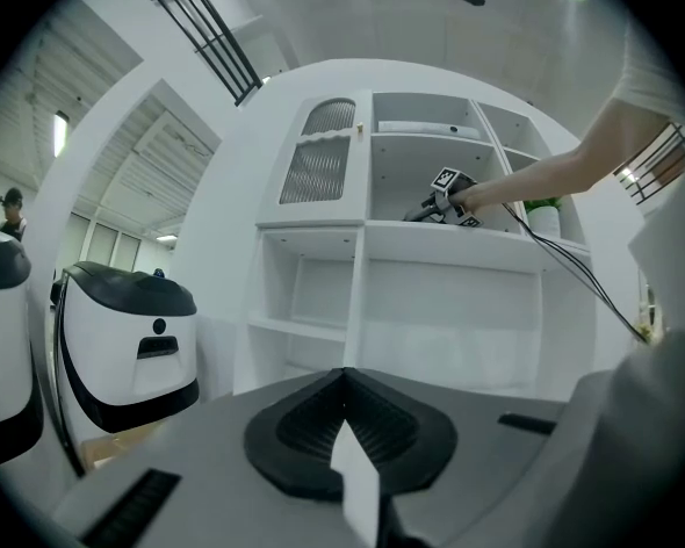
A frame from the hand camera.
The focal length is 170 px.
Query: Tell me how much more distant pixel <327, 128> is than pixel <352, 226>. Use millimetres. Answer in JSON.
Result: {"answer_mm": 90}
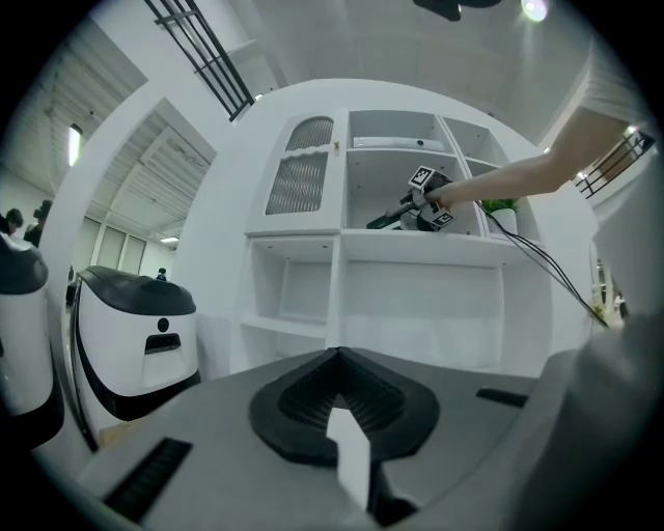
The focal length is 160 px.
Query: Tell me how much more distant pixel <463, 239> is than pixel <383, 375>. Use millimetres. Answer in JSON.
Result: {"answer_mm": 272}
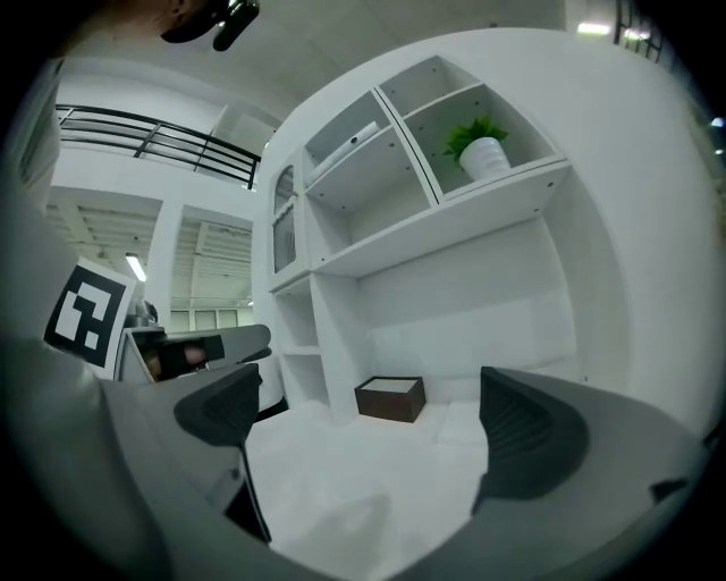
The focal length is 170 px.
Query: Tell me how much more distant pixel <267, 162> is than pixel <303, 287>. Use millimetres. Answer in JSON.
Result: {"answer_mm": 1047}
